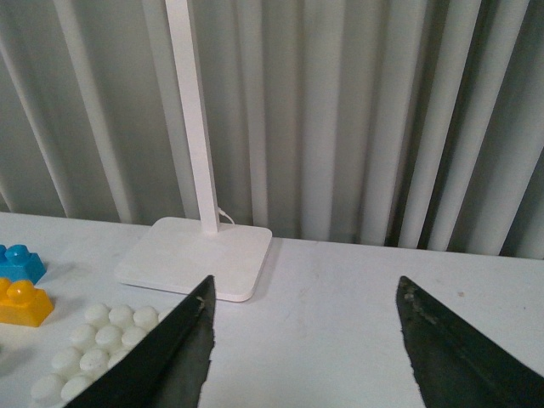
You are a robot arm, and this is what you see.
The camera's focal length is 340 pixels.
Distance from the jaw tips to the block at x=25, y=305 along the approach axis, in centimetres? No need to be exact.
Measured along the approach axis, the fingertips are short of the block at x=25, y=305 by 21 centimetres.
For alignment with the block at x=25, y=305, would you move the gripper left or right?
The block at x=25, y=305 lies to the gripper's left.
